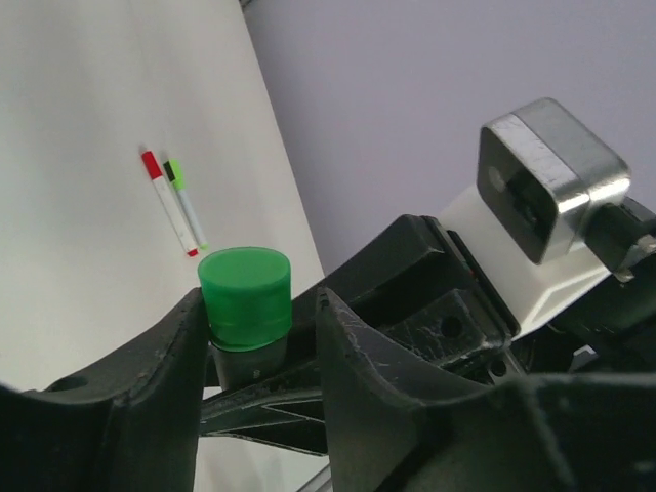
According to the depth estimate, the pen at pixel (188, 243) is 48 cm from the camera.
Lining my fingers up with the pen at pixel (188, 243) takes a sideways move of 8 cm to the left.
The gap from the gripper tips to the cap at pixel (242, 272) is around 2 cm.
